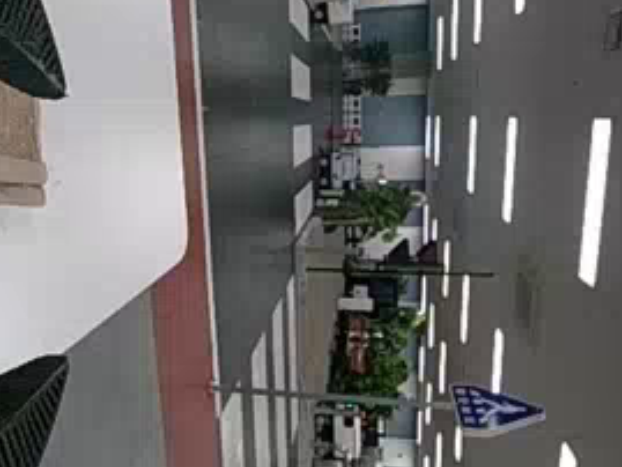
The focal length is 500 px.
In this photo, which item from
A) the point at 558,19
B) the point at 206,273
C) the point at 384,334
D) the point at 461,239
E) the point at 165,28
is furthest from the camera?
the point at 384,334

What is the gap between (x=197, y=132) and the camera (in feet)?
10.315

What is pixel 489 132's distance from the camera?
24.470 ft

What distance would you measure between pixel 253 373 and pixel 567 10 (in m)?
4.238

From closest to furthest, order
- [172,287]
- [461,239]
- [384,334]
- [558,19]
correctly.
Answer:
[172,287]
[558,19]
[461,239]
[384,334]

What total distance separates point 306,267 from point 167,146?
21.570 feet

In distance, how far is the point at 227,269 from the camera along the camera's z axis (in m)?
3.824

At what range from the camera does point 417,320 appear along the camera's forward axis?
13655mm

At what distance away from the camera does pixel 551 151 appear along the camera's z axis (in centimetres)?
495.6

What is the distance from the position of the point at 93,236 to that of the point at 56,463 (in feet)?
5.409

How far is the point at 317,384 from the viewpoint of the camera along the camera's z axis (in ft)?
29.146

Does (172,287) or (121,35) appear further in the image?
(172,287)

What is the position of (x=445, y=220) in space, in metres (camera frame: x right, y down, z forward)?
(2.926, -0.287, 11.387)

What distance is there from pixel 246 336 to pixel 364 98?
11.314 m

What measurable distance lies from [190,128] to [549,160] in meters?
3.603

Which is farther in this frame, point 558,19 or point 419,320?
point 419,320

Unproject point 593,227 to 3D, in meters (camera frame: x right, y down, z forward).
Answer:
(2.098, -0.046, 3.938)

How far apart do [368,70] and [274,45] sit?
921.3 centimetres

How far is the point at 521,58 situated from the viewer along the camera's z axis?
5943mm

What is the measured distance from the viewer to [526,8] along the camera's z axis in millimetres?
5746

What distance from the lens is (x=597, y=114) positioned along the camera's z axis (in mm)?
3932

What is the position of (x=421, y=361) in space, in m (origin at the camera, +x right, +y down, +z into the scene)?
(3.047, 3.570, 14.354)

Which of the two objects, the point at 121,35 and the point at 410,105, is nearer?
the point at 121,35
